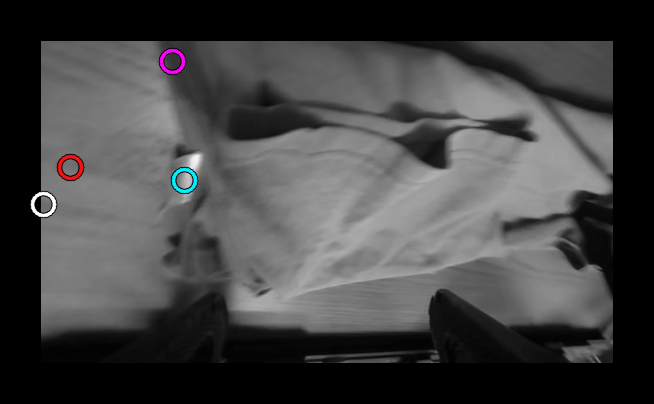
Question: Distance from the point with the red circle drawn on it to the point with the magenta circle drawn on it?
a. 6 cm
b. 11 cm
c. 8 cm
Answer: c

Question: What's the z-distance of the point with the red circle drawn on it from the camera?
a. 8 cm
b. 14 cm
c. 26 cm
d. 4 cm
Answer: b

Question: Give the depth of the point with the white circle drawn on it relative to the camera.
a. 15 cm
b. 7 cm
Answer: a

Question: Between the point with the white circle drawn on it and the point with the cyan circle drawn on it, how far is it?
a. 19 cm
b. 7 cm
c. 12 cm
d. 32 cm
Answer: b

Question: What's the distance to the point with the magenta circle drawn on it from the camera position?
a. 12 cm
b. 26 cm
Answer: a

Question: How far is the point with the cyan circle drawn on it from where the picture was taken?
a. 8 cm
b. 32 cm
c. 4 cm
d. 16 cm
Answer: d

